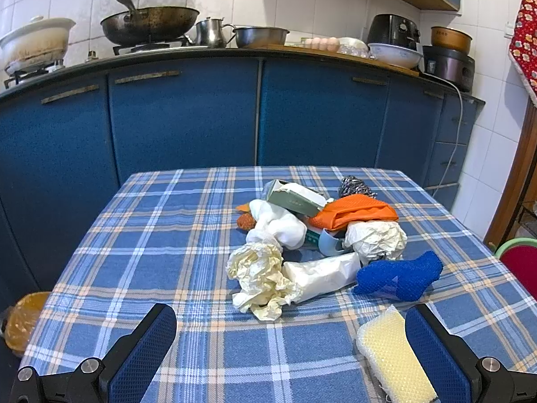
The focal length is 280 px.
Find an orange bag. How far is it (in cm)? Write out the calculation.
Position in the image: (352, 208)
Opposite edges: (310, 217), (389, 205)
Size in the image = sqrt((389 - 310)**2 + (217 - 205)**2) = 80 px
True size ~ 9.1 cm
Distance = focal length * true size / size in the image = 280 * 9.1 / 80 = 31.9 cm
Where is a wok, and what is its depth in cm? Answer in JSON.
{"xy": [130, 27], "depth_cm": 50.2}
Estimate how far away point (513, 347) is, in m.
0.187
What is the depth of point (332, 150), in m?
0.849
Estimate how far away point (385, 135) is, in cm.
92.3
